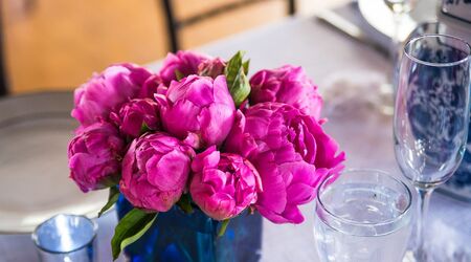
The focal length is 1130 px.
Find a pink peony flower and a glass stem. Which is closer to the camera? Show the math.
Pink peony flower: at (284, 156), depth ~ 92.6 cm
Glass stem: at (397, 35), depth ~ 133.2 cm
Comparison: 92.6 < 133.2
Closer: pink peony flower
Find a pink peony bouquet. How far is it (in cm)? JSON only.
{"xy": [200, 139], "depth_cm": 92.9}
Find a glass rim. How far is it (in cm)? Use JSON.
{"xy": [366, 223], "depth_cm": 94.1}
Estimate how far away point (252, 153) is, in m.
0.926
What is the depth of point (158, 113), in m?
0.944
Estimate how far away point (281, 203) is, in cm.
92.8
